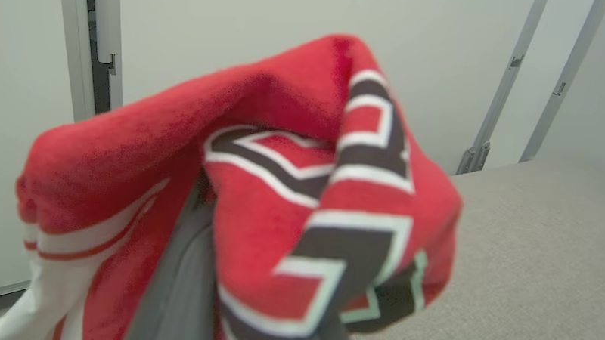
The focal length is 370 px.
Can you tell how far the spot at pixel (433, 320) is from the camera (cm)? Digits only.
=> 38.4
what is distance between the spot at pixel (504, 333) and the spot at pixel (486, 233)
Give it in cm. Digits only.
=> 17.2
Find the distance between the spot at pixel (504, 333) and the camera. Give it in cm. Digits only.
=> 39.0
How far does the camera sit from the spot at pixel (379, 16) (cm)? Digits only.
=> 70.7
